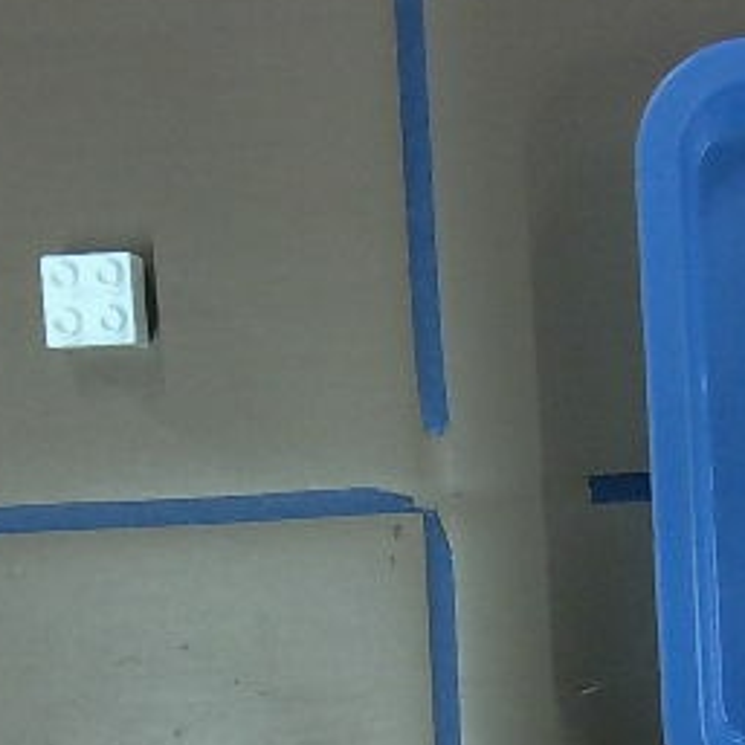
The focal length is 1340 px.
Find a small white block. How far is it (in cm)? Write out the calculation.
Pixel: (94, 305)
Edge pixels: (44, 300), (143, 300)
Span in pixels = 143 − 44 = 99 px
Actual span ≈ 3.4 cm
Distance = focal length × actual span / span in pixels = 1340 × 3.4 / 99 = 46.0 cm
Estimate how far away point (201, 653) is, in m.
0.500
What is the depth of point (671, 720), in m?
0.463
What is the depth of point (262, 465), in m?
0.493
